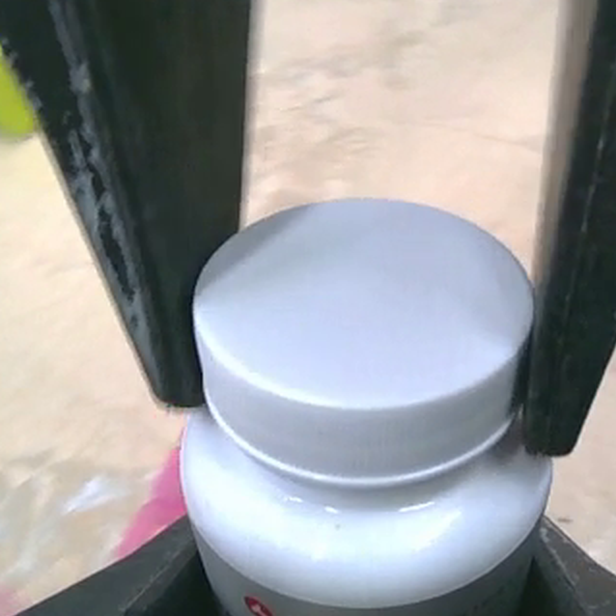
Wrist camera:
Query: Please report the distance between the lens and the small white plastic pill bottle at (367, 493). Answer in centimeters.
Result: 8.3 cm
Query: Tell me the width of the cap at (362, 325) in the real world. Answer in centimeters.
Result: 3.5 cm
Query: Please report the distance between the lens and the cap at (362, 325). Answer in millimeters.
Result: 81 mm
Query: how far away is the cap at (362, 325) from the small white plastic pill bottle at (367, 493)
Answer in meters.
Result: 0.019 m
